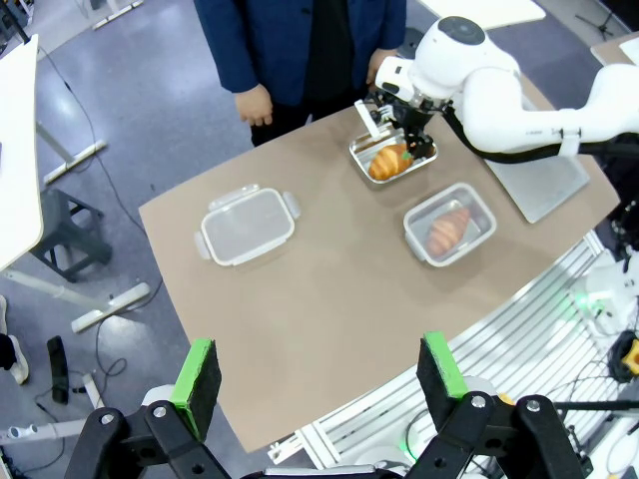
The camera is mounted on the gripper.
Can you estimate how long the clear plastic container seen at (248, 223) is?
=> 23.5cm
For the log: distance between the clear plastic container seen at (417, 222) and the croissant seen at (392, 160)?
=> 14.7cm
